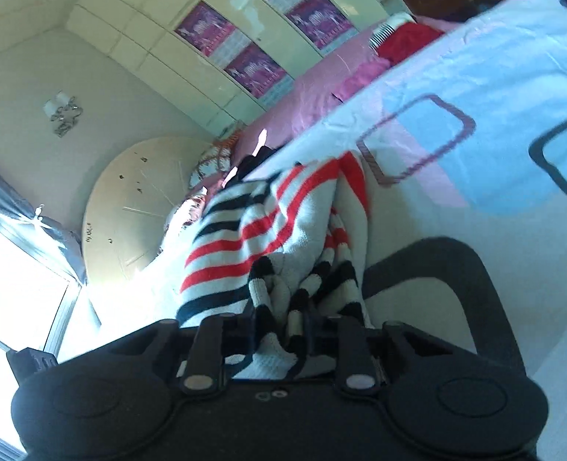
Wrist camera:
Q1. How far is the surface at 389,195 from where the picture was taken (m)? Digits only.
A1. 0.21

Q2. depth of the sheet at 472,80
Give it in m. Digits only. If something is missing from the image, reply "null".
A2. 0.19

Q3. Is a round headboard visible? (yes/no)
A3. yes

